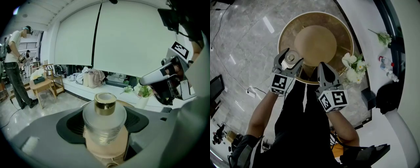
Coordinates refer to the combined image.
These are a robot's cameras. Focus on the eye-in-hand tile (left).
Q1. I'd like to know which is nearer the camera: the container seen at (104, 123) or the spot at (85, 64).
A1. container seen at (104, 123)

Q2. Work out whether the spot at (131, 50) or the spot at (84, 61) is the more distant one.
A2. spot at (84, 61)

Q3. how far is it the container seen at (104, 123) to the spot at (106, 81)
Report lengths in cm. Leave out the unit.
A3. 103.2

Q4. What's the camera depth reading for the spot at (128, 63) (cm)? Leave out the unit.
A4. 76.1

Q5. how far the spot at (92, 125) from the spot at (85, 64)
Report lengths in cm. Leave out the unit.
A5. 109.7

Q6. How far back from the spot at (92, 125) is the spot at (106, 81) along the optical axis (cm)? Leave out the unit.
A6. 103.0

Q7. Depth reading at the spot at (127, 51) (cm)? Leave out the unit.
A7. 70.1

Q8. How far would I have to move to get from the spot at (128, 63) to the spot at (131, 50) in a straight line (cm)? Leave out the unit.
A8. 23.0

